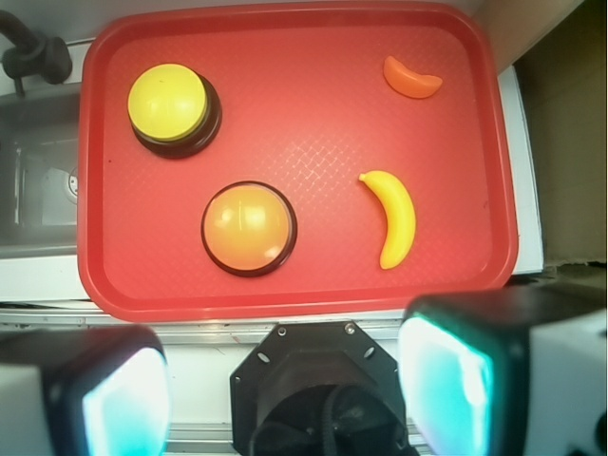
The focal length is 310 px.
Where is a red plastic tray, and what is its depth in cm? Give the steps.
Location: (295, 28)
Edge pixels: (79, 170), (506, 148)
Apparent size = sqrt((506 - 79)^2 + (170 - 148)^2) = 428 px
Real size ≈ 43.1 cm
Depth = focal length * real size / apparent size = 310 * 43.1 / 428 = 31.2 cm
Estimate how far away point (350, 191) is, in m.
0.314
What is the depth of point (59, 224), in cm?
32.2
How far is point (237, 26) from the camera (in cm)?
32.0
